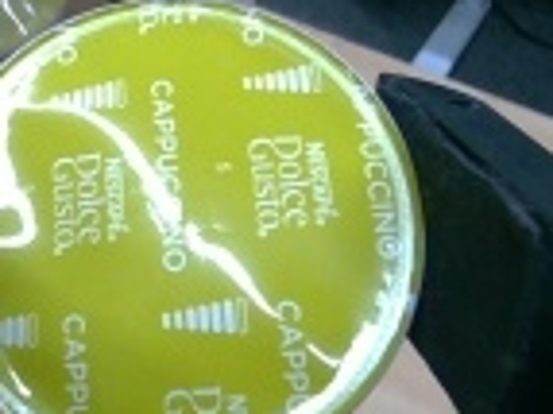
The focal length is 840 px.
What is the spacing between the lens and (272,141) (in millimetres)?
80

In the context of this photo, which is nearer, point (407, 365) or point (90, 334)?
point (90, 334)

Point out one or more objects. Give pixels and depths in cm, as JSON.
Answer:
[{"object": "coffee capsule", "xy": [175, 234], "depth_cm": 7.7}]

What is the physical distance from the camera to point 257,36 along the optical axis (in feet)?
0.266

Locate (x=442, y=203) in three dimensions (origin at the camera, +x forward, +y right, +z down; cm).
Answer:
(9.0, 1.6, -0.1)

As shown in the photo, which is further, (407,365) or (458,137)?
(407,365)

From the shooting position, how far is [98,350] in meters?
0.075

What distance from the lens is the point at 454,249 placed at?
8.9 centimetres

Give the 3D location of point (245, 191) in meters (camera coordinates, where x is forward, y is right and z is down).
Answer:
(0.078, -0.003, -0.001)

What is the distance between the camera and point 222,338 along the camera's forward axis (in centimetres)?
7.6

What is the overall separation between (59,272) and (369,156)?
0.099 ft

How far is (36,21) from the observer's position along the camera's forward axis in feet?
0.589

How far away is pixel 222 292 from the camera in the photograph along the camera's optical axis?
0.077m

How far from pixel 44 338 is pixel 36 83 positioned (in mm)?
24

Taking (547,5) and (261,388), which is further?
(547,5)

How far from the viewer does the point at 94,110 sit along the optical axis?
78 mm
